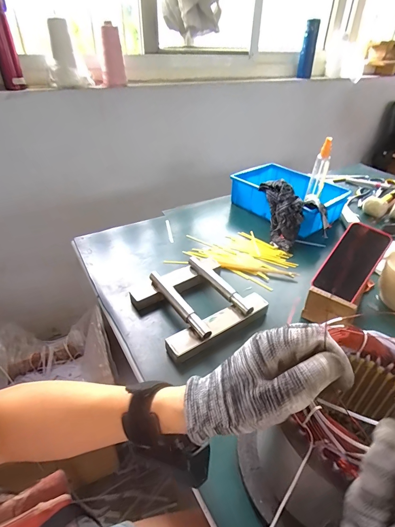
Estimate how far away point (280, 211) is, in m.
0.73
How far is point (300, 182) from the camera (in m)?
0.85
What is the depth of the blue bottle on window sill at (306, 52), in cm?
136.7
